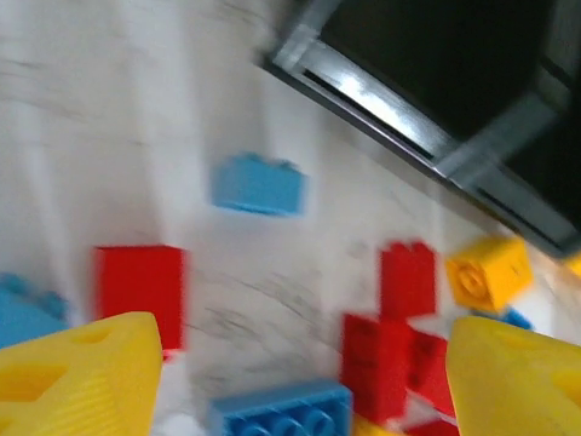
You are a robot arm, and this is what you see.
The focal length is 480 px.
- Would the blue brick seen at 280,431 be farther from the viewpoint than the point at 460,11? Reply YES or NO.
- NO.
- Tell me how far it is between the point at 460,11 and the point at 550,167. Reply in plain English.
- Straight-line distance, the point at 460,11 to the point at 550,167: 131 millimeters.
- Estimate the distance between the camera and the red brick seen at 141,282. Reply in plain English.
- From where the picture was taken, the red brick seen at 141,282 is about 174 millimeters away.
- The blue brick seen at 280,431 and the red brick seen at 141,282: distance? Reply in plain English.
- The 3D distance between the blue brick seen at 280,431 and the red brick seen at 141,282 comes to 95 millimeters.
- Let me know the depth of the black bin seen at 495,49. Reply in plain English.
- The camera depth at the black bin seen at 495,49 is 243 millimeters.
